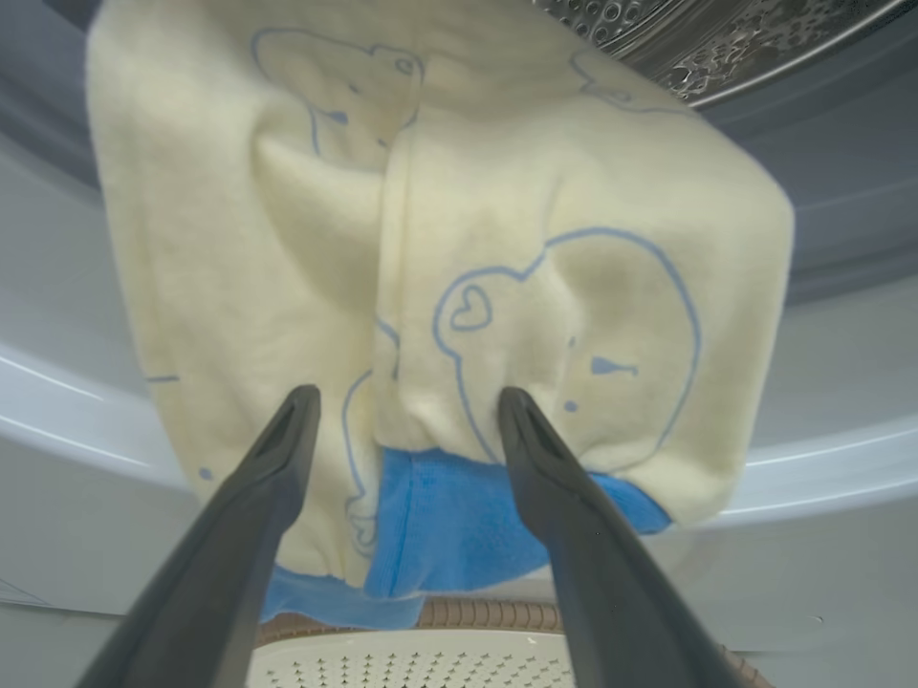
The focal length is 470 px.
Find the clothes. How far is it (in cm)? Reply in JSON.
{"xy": [468, 240], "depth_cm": 9.0}
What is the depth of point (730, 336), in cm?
9.5
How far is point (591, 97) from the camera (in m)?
0.113
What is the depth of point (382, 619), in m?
0.156
